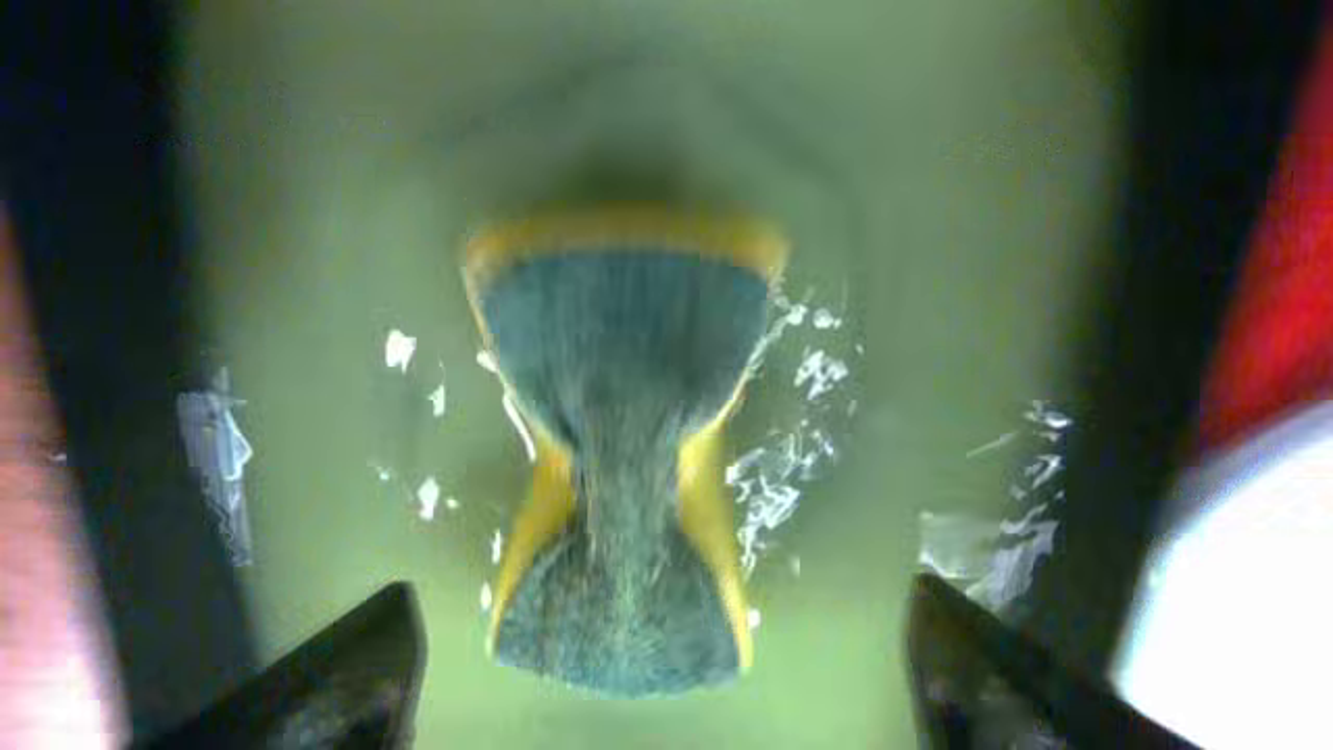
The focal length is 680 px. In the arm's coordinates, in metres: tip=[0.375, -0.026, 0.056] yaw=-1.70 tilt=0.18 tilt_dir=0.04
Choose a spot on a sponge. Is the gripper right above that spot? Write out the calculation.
Sponge: at (621, 480)
Going straight down, the gripper lands at: (669, 508)
Gap right in the image ≈ -0.009 m
Gap up in the image ≈ 0.006 m
Image right, in the arm's axes = (cos(yaw), sin(yaw)) = (cos(-1.70), sin(-1.70)) = (-0.129, -0.992)
Image up, in the arm's axes = (-sin(yaw), cos(yaw)) = (0.992, -0.129)
Move = gap right * image right + gap up * image up = -0.009 * (-0.129, -0.992) + 0.006 * (0.992, -0.129) = (0.007, 0.008) m
Goal = tip + move = (0.375, -0.026) + (0.007, 0.008) = (0.382, -0.018) m
Distance to move = sqrt(0.007^2 + 0.008^2) = 0.011 m
Lined up (within 0.02 m)? 0.011 < 0.02, so yes
